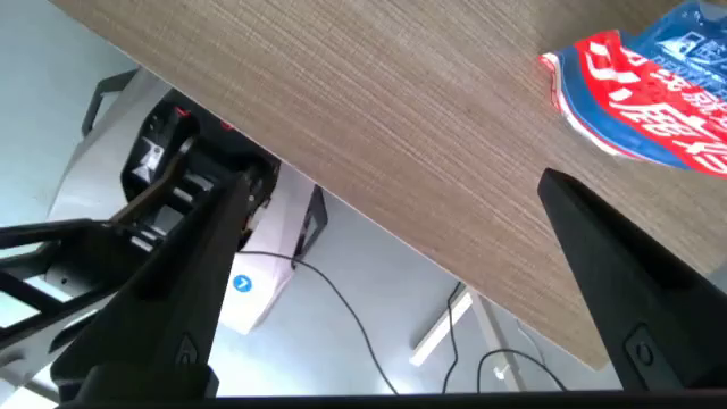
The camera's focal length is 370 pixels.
**Question:** Point (x=290, y=332): less than 700 millimeters from camera? True or false?
**Answer:** False

**Question:** Point (x=299, y=59) or point (x=593, y=89), farther from camera?
**Answer:** Of point (x=299, y=59) and point (x=593, y=89), the camera is farther from point (x=299, y=59).

**Question:** For point (x=426, y=377) and point (x=616, y=66), whose distance to the camera is larger?
**Answer:** For point (x=426, y=377) versus point (x=616, y=66), the deeper object is point (x=426, y=377).

**Question:** what is distance of point (x=329, y=94) to the camera
Roughly is fine.
**Answer:** Point (x=329, y=94) is at a depth of 266 millimeters.

